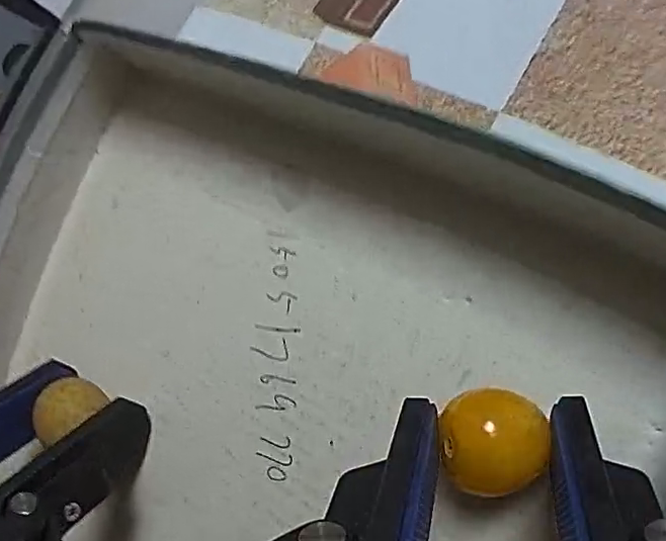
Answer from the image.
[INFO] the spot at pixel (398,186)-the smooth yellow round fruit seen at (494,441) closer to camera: The smooth yellow round fruit seen at (494,441)
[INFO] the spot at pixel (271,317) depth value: 0.16 m
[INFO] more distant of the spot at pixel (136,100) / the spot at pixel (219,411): The spot at pixel (136,100)
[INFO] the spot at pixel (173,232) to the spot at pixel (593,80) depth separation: 0.04 m
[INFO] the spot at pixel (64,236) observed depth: 0.21 m
